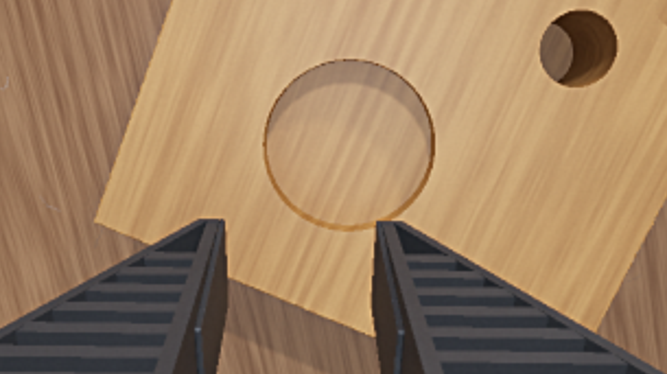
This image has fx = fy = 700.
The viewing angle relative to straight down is 8°.
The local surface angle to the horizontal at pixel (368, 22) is 0°.
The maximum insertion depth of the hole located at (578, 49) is 4cm.
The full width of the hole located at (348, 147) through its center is 5cm.
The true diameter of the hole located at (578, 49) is 2cm.
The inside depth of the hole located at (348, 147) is 1cm.
